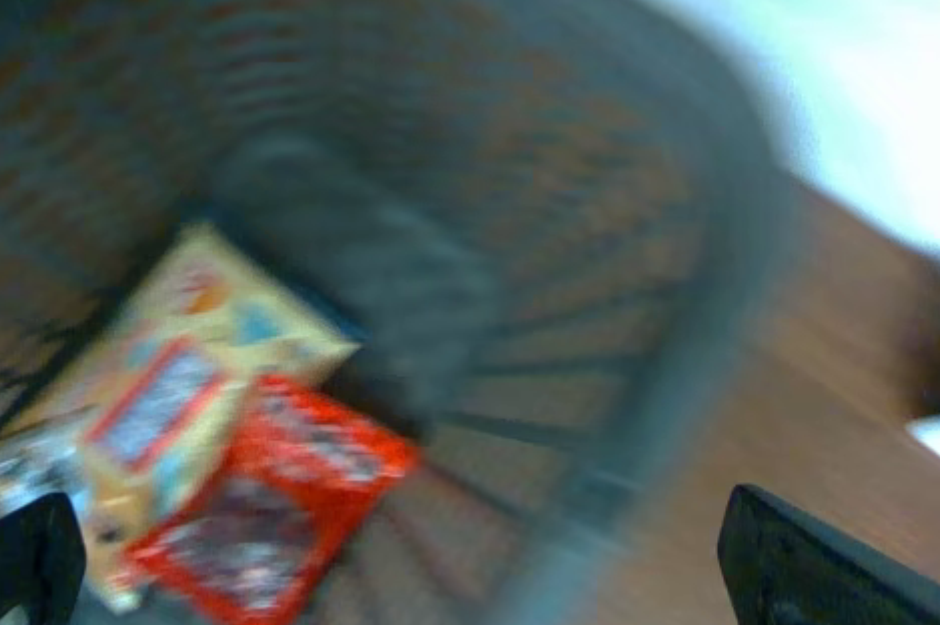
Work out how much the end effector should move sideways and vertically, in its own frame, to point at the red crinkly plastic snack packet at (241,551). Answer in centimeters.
10.2 centimetres to the left, then 24.6 centimetres down
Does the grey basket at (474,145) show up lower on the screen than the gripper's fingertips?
no
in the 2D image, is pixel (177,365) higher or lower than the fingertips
higher
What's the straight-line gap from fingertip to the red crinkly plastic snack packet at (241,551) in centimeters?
34.5 centimetres
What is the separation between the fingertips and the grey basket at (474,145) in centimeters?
28.4 centimetres
